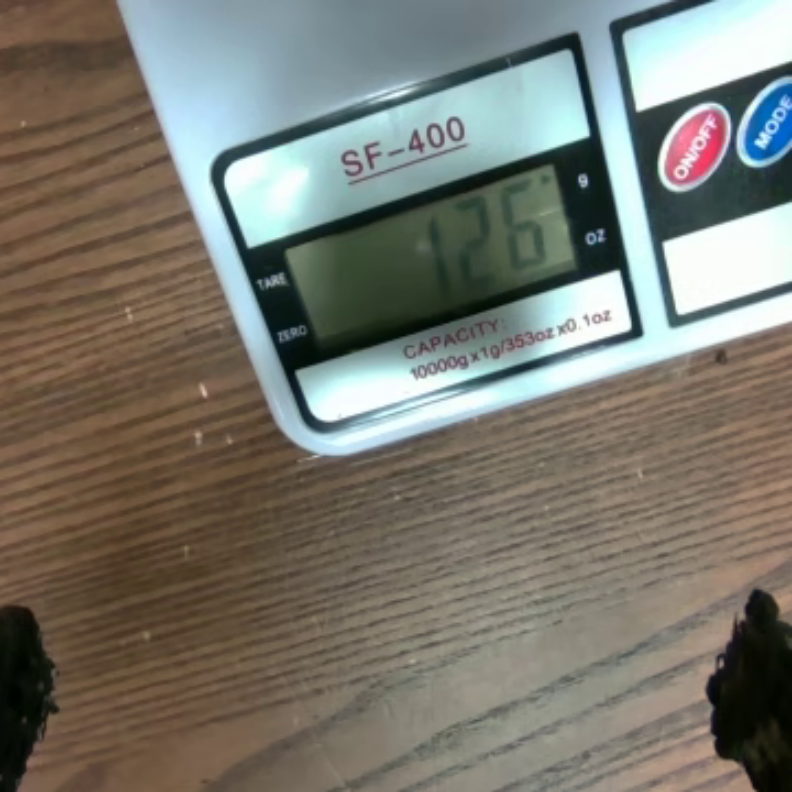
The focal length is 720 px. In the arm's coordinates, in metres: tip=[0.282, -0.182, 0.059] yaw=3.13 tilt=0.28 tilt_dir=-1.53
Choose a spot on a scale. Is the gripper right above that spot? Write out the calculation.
Scale: pixel (531, 194)
Spot straight below the gripper: (400, 494)
Offset right in the image ≈ 0.023 m
Offset up in the image ≈ 0.064 m
Image right, in the arm's axes = (cos(yaw), sin(yaw)) = (cos(3.13), sin(3.13)) = (-1.000, 0.012)
Image up, in the arm's axes = (-sin(yaw), cos(yaw)) = (-0.012, -1.000)
Move = offset right × image right + offset up × image up = 0.023 × (-1.000, 0.012) + 0.064 × (-0.012, -1.000) = (-0.024, -0.064) m
Target = tip + move = (0.282, -0.182) + (-0.024, -0.064) = (0.258, -0.246) m
Distance to move = √((-0.024)² + (-0.064)²) = 0.068 m
Lined up (within 0.02 m)? 0.068 ≥ 0.02, so no
